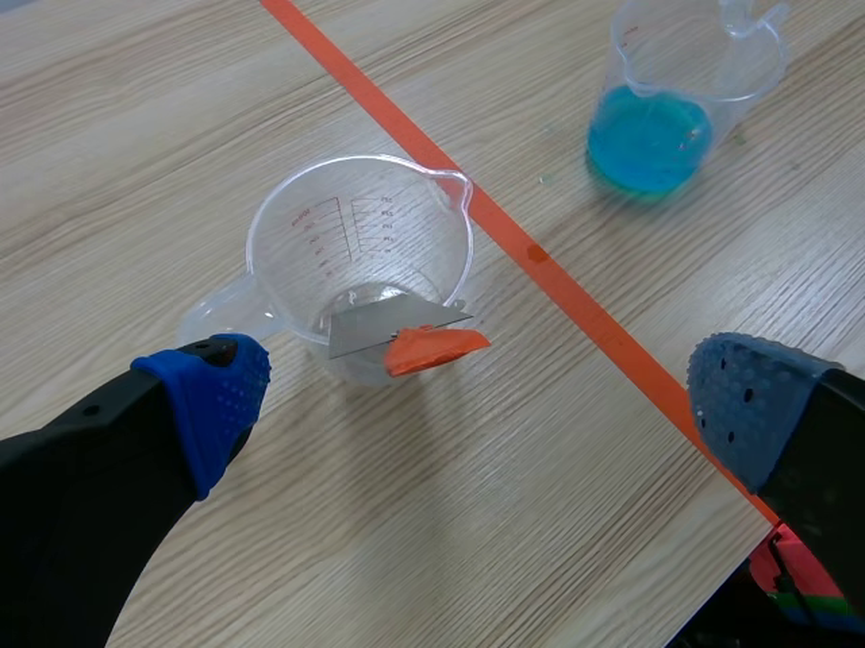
Query: Could you tell me the width of the blue liquid?
Result: 0.070 meters
